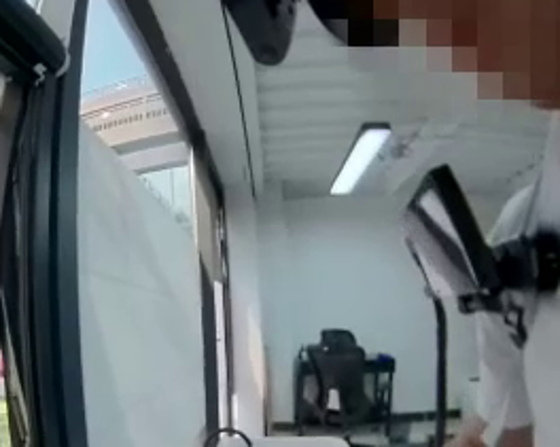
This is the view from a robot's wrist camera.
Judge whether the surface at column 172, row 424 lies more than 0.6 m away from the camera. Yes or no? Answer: Yes
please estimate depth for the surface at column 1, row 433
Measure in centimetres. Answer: 28.1 cm
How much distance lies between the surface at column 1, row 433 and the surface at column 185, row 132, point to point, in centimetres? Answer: 206.0 cm
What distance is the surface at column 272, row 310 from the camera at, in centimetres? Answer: 298.3 cm
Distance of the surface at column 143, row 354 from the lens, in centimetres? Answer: 88.2 cm
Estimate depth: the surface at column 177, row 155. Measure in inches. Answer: 81.2 in
